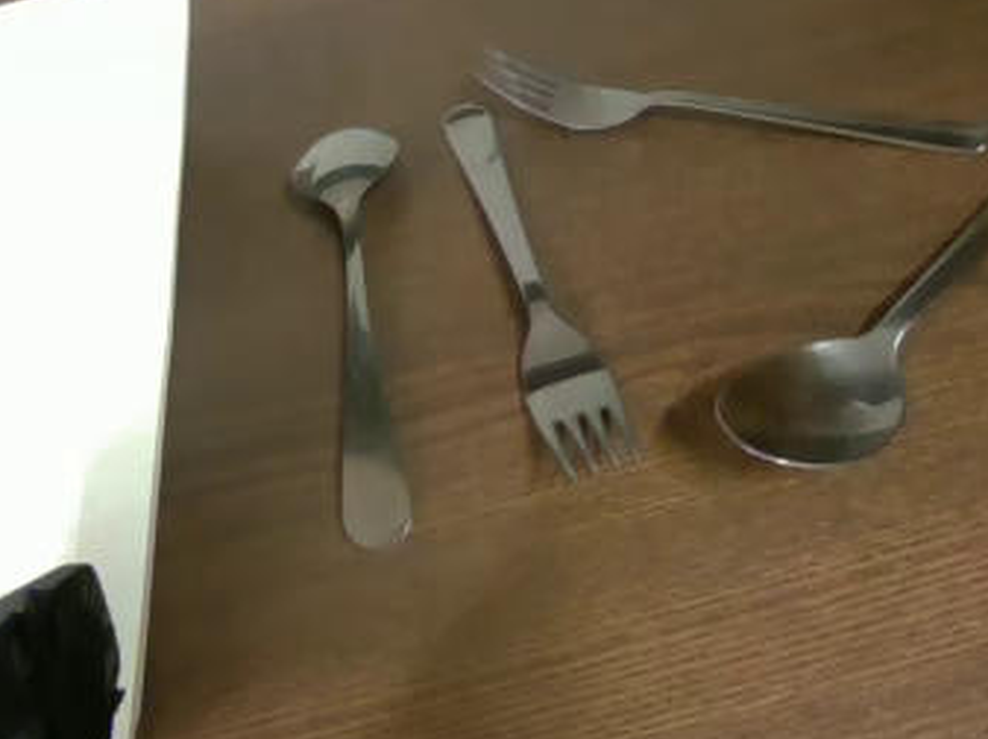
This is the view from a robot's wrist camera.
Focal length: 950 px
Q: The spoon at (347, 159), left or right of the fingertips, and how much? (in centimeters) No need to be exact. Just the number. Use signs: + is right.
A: -9
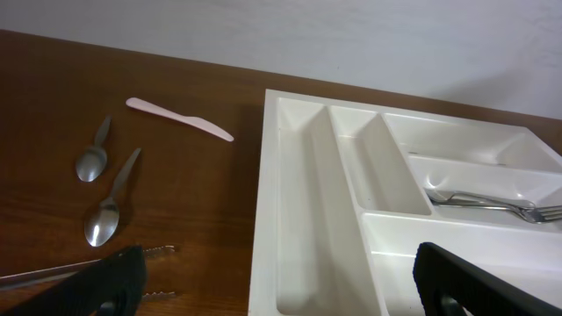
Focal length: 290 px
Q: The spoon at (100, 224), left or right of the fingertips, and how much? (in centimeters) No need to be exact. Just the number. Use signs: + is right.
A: -16
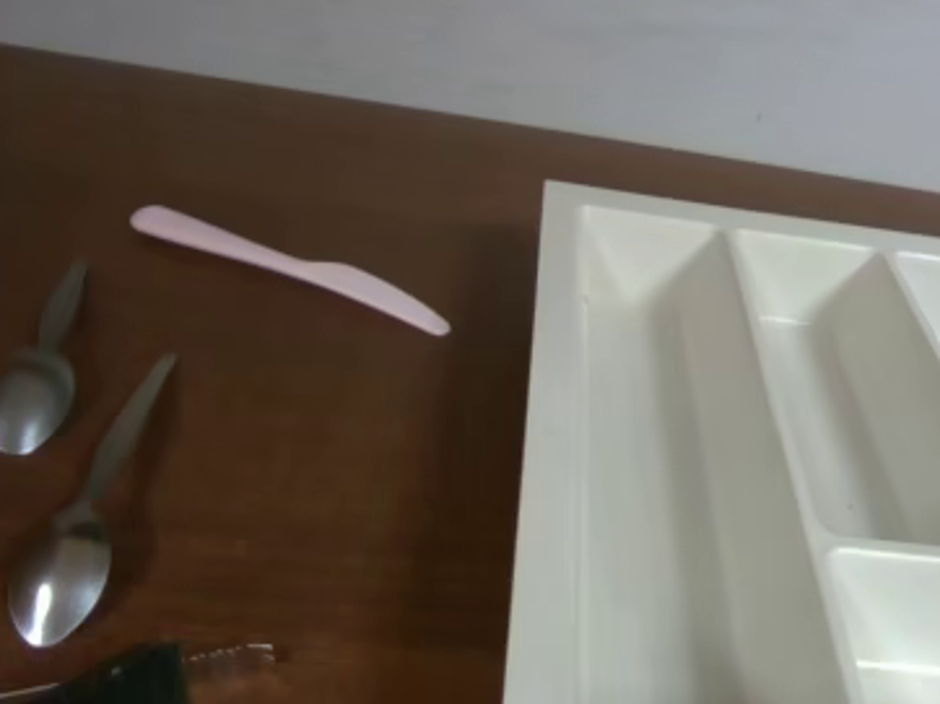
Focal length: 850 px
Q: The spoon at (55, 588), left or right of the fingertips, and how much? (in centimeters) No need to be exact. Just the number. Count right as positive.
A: -16
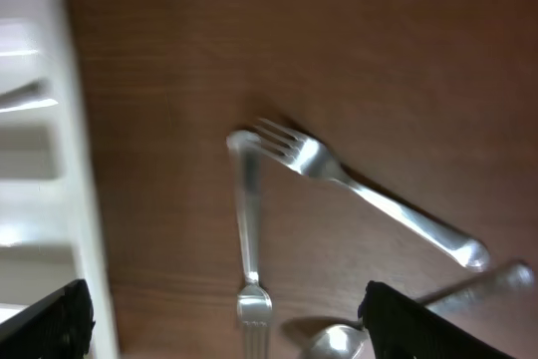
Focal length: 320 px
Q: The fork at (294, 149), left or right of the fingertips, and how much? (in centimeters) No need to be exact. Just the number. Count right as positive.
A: +5
